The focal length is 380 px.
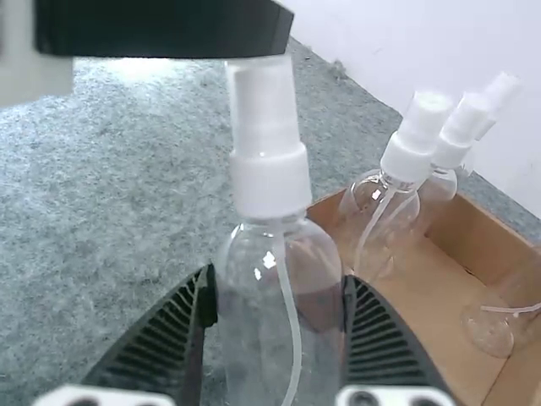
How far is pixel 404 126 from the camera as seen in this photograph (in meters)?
0.179

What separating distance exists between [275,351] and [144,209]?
18.6 cm

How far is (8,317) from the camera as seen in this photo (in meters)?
0.202

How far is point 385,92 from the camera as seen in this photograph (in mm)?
488

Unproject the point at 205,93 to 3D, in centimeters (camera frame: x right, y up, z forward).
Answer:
(-7.7, 11.6, 40.2)

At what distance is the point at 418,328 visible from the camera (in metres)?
0.262

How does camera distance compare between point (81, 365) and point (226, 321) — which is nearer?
point (226, 321)

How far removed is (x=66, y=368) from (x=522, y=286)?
0.303m

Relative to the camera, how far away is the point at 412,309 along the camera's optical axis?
0.272m

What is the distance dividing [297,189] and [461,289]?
244 millimetres

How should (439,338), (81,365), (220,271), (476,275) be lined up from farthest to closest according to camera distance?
(476,275) → (439,338) → (81,365) → (220,271)

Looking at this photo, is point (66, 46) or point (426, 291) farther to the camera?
point (426, 291)

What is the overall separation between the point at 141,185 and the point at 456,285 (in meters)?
0.255

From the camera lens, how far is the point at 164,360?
0.090m

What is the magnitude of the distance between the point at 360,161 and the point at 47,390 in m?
0.309

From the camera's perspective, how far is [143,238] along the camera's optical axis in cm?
25.8

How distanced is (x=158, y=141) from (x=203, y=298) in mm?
240

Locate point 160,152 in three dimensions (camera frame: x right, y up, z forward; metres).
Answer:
(-0.100, 0.043, 0.321)

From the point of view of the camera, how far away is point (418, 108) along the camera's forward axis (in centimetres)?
17.0

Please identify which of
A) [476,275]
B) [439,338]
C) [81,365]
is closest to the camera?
[81,365]

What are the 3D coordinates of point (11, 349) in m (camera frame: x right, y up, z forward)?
(-0.135, -0.074, 0.192)

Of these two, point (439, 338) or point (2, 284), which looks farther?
point (439, 338)

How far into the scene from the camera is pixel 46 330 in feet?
0.666
